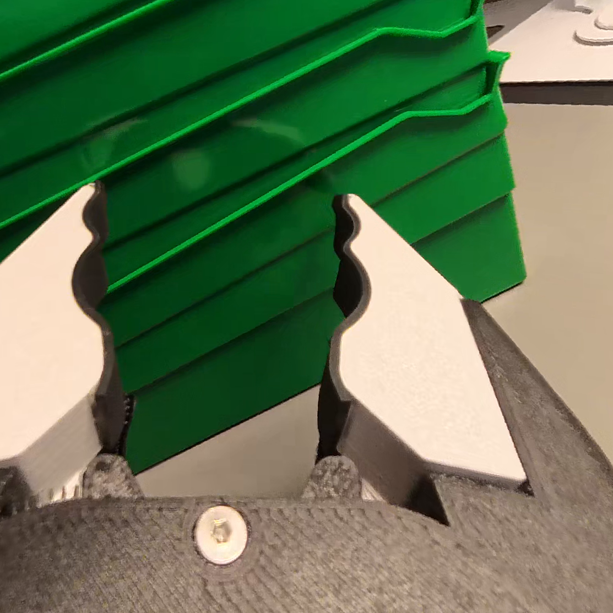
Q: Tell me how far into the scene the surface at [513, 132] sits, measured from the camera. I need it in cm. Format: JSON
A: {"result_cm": 30.1}
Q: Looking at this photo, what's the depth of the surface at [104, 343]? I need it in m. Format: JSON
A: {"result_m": 0.075}
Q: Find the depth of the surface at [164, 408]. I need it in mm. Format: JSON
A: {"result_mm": 197}
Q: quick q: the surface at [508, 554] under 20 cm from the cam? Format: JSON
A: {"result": true}
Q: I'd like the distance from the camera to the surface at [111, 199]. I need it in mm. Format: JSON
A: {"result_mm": 136}
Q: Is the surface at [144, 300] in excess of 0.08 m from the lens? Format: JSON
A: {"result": true}
